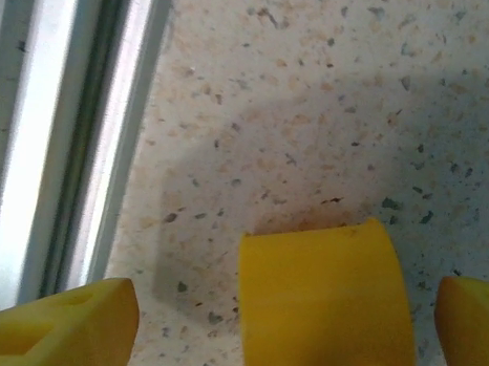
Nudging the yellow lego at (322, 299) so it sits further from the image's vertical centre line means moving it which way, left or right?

Right.

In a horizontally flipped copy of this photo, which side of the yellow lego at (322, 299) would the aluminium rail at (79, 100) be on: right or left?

Right.

